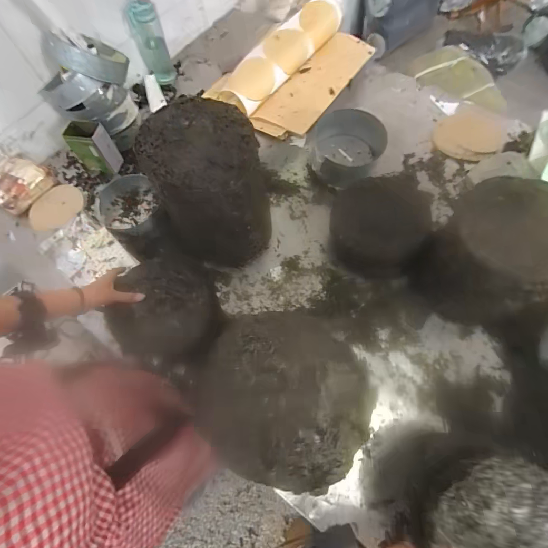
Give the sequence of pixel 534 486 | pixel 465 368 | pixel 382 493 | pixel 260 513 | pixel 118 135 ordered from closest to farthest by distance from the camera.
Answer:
pixel 534 486 < pixel 382 493 < pixel 465 368 < pixel 118 135 < pixel 260 513

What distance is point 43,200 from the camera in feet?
2.810

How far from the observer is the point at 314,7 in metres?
0.902

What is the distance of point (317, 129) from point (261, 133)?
159 millimetres

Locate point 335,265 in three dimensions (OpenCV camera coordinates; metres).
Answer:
(0.150, -0.021, 0.758)

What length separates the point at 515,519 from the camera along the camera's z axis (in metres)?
0.410

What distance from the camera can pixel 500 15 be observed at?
1.932 metres

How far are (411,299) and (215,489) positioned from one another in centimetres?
96.7

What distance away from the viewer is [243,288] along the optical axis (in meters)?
0.740

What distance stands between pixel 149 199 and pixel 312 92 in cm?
59.0

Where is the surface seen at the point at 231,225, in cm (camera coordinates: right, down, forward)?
(-8.2, -9.3, 60.7)

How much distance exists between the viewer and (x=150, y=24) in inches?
34.72

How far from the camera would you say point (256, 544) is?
41.84 inches

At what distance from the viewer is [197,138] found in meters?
0.537

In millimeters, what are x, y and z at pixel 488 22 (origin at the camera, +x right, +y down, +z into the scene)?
(1371, -1603, 1998)

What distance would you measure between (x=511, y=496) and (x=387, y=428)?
22.4 centimetres

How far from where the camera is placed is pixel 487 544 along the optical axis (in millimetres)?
407

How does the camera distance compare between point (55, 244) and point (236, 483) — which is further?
point (236, 483)

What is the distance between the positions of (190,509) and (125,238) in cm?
97.0

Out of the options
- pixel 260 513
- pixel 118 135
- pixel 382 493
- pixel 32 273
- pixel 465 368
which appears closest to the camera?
pixel 382 493

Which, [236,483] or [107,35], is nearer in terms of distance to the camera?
[107,35]

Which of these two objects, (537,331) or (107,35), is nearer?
(537,331)

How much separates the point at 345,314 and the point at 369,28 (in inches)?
72.56
